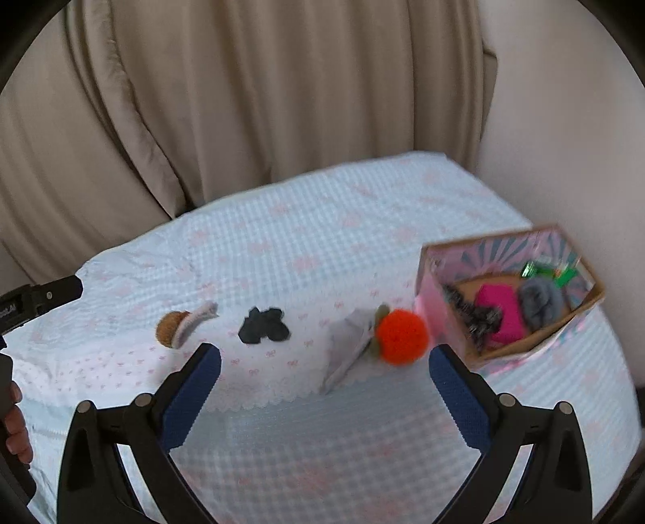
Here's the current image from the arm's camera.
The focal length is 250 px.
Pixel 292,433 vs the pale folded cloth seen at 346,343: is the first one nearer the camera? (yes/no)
yes
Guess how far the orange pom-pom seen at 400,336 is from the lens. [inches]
10.7 inches
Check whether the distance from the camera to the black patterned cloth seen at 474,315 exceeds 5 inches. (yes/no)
yes
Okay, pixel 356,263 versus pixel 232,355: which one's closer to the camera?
pixel 232,355
